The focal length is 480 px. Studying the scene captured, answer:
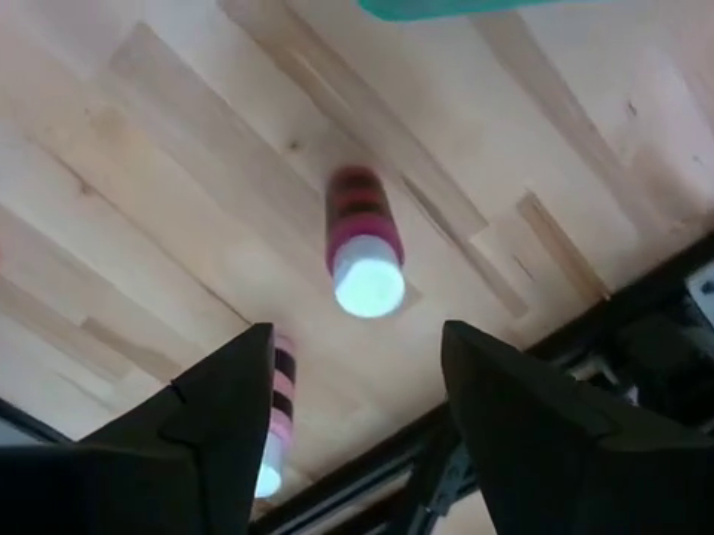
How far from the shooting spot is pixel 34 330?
11.95 inches

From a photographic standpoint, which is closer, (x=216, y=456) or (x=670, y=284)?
(x=216, y=456)

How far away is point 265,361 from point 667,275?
29.2 centimetres

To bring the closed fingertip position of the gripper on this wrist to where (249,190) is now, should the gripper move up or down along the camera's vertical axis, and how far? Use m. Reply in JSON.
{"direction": "up", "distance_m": 0.061}

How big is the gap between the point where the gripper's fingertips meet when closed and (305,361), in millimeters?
230

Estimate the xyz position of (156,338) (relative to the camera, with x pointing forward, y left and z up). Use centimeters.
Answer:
(31.3, 13.4, -4.7)

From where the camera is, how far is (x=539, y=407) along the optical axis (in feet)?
0.236

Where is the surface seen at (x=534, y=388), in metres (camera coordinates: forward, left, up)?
(0.076, -0.027, -0.018)

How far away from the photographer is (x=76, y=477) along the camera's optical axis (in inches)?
1.26

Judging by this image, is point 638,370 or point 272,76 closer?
point 272,76

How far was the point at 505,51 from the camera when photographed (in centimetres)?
24.3

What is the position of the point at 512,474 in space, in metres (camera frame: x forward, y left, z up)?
(0.080, -0.025, -0.034)

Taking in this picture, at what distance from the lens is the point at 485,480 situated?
0.089 m

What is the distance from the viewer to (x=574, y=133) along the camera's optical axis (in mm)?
266

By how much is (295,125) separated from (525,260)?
16.1cm

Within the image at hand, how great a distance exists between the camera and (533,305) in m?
0.320

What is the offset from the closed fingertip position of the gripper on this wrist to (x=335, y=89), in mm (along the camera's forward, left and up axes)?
(136, 14, 109)

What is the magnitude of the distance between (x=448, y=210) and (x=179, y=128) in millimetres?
155

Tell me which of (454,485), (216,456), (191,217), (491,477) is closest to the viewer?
(216,456)

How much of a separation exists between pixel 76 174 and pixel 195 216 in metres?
0.068

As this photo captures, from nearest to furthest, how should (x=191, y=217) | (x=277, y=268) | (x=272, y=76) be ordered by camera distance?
1. (x=272, y=76)
2. (x=191, y=217)
3. (x=277, y=268)

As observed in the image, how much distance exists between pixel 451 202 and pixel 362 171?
0.055 m

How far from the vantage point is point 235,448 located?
7.2cm

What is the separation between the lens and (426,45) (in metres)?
0.238

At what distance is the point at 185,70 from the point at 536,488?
0.775 feet

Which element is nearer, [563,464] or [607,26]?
[563,464]

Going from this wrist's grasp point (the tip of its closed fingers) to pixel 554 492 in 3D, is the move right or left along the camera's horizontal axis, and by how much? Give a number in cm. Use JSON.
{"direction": "right", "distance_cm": 2.5}
